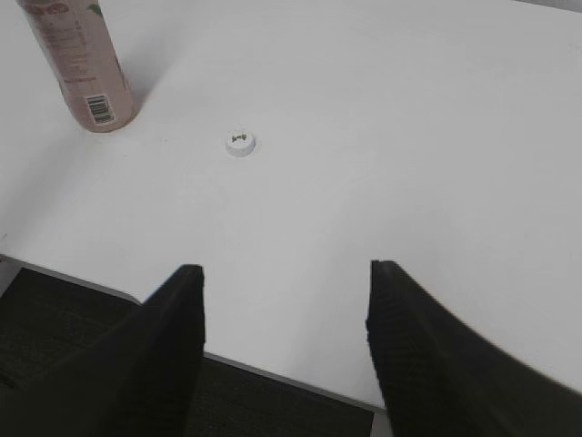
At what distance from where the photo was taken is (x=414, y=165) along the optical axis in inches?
18.53

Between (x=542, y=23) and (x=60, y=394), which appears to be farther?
(x=542, y=23)

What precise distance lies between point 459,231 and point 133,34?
0.469m

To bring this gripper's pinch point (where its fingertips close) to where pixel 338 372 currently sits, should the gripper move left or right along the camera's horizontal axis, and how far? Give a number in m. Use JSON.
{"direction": "right", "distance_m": 0.037}

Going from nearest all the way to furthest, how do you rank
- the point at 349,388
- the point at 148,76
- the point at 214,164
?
the point at 349,388
the point at 214,164
the point at 148,76

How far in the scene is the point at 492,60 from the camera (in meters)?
0.576

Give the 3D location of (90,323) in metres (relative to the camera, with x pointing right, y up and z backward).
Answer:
(-0.545, -0.327, -1.211)

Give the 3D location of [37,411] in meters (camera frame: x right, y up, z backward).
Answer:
(-0.035, -0.028, -0.061)

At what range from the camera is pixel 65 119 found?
0.494 meters

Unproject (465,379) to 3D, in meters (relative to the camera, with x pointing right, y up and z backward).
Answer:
(0.026, -0.027, -0.069)

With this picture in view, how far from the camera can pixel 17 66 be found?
0.541m

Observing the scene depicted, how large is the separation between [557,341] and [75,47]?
0.482m

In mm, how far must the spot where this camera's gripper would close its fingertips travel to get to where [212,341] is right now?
262

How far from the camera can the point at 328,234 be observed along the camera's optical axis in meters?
0.420

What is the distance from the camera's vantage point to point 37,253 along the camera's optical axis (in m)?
0.399

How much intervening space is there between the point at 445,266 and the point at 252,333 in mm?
181

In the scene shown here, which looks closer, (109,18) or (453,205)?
(453,205)

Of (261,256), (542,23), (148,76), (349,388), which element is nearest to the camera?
(349,388)

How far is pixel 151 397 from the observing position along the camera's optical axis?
0.077m

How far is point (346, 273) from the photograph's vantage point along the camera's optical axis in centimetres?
39.7

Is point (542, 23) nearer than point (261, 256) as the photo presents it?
No

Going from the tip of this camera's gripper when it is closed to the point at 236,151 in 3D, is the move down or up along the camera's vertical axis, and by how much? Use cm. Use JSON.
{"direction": "up", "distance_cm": 7.8}

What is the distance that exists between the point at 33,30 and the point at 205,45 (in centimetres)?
22.0

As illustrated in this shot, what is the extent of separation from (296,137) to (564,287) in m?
0.289

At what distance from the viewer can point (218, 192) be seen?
44.5 centimetres

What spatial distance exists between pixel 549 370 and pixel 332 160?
0.870ft

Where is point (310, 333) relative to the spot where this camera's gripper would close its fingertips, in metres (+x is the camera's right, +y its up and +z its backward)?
(0.016, -0.082, -0.244)
